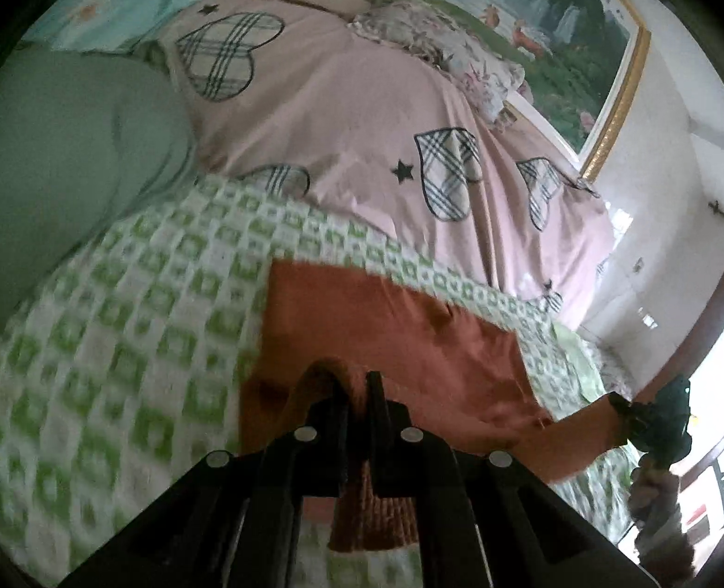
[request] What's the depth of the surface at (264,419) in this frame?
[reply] 21.5 centimeters
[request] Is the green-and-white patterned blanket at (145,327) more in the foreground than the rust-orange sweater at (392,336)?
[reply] yes
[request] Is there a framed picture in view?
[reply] Yes, a picture in a gold-coloured frame is in view.
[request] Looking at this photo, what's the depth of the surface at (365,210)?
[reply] 54.0 centimeters
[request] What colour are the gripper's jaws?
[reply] The gripper's jaws are black.
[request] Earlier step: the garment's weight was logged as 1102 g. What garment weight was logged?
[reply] The logged garment weight was 1102 g.
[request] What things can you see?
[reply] Rust-orange garment, checked bedding, pink patterned cloth, grey-green fabric, framed picture, black grippers, a hand
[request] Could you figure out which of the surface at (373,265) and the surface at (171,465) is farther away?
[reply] the surface at (373,265)
